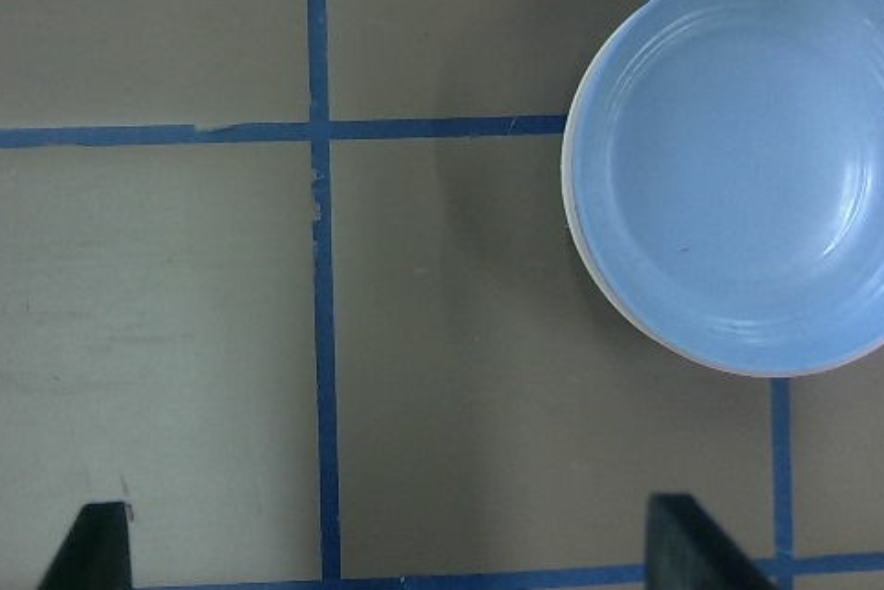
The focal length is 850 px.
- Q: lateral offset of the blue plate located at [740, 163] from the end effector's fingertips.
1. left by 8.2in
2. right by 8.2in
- 2
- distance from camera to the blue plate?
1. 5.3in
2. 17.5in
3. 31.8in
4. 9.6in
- 2
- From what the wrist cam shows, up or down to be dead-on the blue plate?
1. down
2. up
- 2
